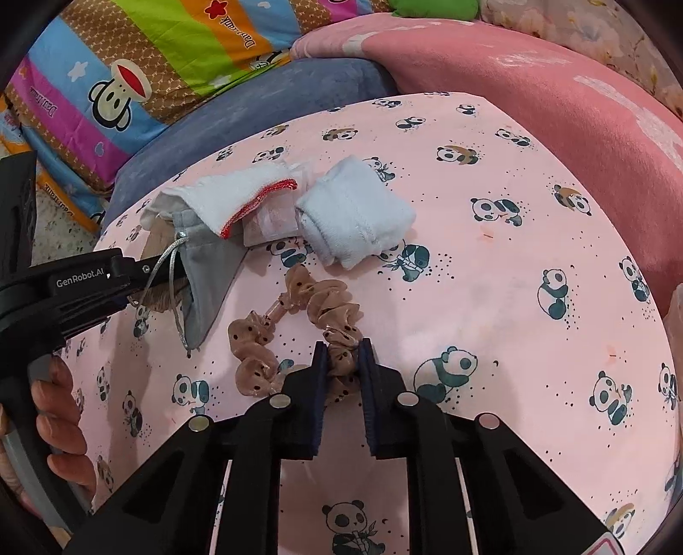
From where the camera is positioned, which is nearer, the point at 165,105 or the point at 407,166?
the point at 407,166

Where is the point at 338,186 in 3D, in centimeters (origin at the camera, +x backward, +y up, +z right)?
(-12.7, 5.1, -0.2)

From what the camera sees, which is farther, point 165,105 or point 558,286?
point 165,105

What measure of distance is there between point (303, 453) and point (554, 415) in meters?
0.112

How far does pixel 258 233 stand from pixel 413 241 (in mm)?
92

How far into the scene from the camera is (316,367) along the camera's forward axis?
0.098 meters

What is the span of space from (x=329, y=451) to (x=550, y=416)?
105mm

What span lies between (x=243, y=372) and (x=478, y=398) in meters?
0.114

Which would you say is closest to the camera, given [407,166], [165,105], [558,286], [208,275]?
[558,286]

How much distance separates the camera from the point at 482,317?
0.384ft

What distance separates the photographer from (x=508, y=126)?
19.0 centimetres

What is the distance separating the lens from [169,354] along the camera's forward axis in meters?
0.152

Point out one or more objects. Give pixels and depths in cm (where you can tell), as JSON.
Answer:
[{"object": "pink blanket", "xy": [534, 77]}, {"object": "white cloth", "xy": [239, 197], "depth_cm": 13.0}, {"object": "panda-print sheet", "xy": [512, 278], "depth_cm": 12.2}, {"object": "folded pale blue cloth", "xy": [354, 218], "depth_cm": 12.4}, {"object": "brown dotted scrunchie", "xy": [316, 312], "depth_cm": 13.4}, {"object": "striped monkey-print quilt", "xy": [150, 64]}]

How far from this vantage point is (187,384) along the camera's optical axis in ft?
0.451

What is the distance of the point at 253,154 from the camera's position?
0.251 meters

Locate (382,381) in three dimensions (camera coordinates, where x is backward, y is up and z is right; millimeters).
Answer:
(-89, -33, 14)

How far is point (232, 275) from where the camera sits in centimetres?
16.4

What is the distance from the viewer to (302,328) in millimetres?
138
